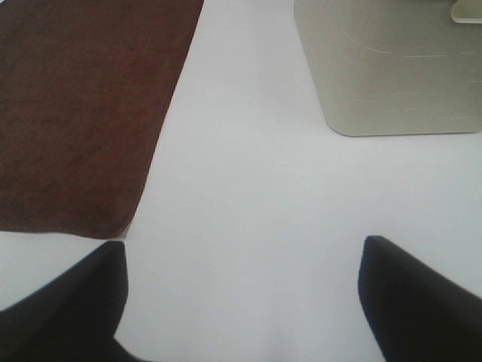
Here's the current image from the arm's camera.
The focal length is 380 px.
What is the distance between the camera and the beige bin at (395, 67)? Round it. About 38 cm from the camera.
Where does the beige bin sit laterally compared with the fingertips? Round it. Approximately 16 cm to the right.
